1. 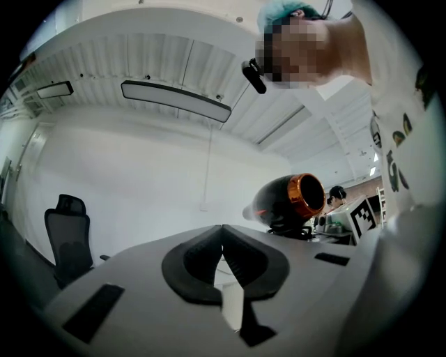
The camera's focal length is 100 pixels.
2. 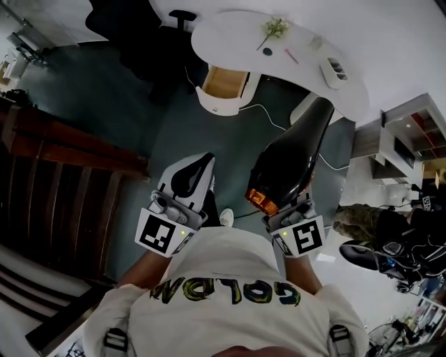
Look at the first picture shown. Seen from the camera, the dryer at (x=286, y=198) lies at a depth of 142 millimeters.
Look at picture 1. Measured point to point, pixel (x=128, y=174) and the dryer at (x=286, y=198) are 1464 millimeters apart.
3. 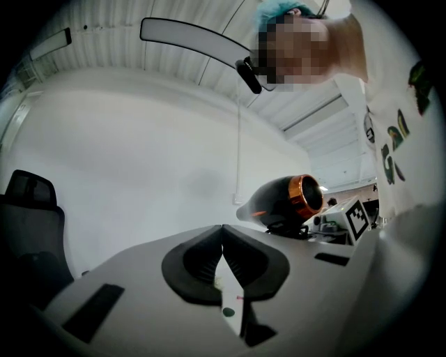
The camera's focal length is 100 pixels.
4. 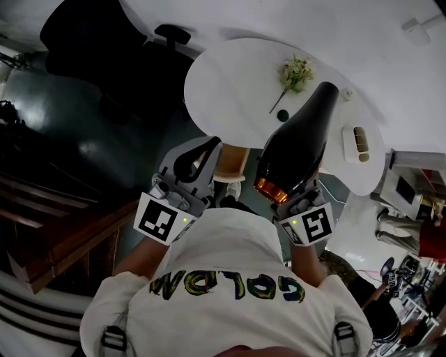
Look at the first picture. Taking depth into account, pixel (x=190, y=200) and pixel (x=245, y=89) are 1521 millimeters apart.
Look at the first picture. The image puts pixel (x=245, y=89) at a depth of 1055 millimeters.
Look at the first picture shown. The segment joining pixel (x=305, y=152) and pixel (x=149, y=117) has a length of 3215 millimeters.
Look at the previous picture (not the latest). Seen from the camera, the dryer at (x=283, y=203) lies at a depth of 141 millimeters.
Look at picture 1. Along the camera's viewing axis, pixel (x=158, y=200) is 1051 millimeters out.
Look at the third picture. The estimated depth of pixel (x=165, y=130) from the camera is 757 millimeters.
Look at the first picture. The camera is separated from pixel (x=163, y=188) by 1115 millimeters.
